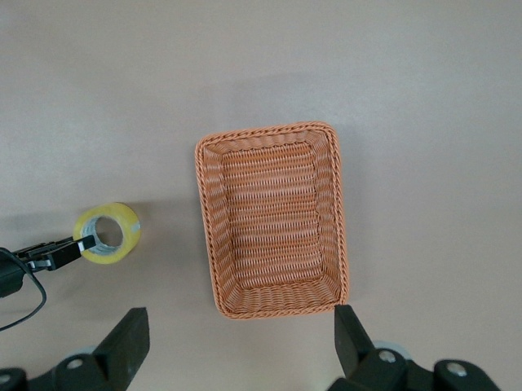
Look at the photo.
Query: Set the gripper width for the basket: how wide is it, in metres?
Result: around 0.243m
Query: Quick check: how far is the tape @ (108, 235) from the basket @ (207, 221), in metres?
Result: around 0.227m
